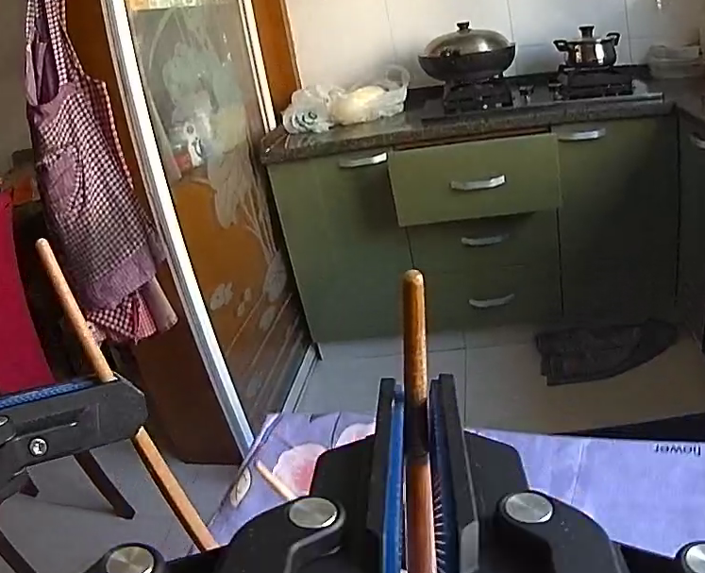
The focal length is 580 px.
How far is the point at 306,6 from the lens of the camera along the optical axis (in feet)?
6.62

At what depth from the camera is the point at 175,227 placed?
4.081 ft

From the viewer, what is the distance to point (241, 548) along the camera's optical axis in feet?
0.24

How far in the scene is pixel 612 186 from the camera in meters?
1.57

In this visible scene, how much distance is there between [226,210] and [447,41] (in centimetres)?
85.7

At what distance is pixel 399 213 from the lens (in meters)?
1.63

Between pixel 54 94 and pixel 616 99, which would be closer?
pixel 54 94

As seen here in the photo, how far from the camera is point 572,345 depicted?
1.81 metres

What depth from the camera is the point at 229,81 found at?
1.63 meters

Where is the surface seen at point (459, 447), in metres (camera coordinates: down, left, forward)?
(0.027, -0.017, 0.093)

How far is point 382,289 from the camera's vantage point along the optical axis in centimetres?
189.9

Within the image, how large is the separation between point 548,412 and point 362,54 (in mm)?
1428

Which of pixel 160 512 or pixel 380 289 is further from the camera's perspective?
pixel 380 289

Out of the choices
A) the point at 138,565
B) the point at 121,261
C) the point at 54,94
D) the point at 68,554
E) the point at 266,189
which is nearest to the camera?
the point at 138,565

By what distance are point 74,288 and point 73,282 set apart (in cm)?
3.3

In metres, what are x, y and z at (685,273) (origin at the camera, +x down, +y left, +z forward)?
(-0.032, -1.025, 1.589)

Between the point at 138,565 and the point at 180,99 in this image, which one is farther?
the point at 180,99

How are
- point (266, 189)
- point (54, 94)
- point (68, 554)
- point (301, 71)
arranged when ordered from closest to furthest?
point (54, 94), point (68, 554), point (266, 189), point (301, 71)

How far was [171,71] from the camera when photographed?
1320 millimetres

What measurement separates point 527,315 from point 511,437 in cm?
135.5

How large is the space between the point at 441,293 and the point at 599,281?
1.692ft

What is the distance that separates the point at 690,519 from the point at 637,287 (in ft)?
4.83

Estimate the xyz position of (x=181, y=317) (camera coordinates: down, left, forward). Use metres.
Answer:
(0.080, 0.432, 1.427)
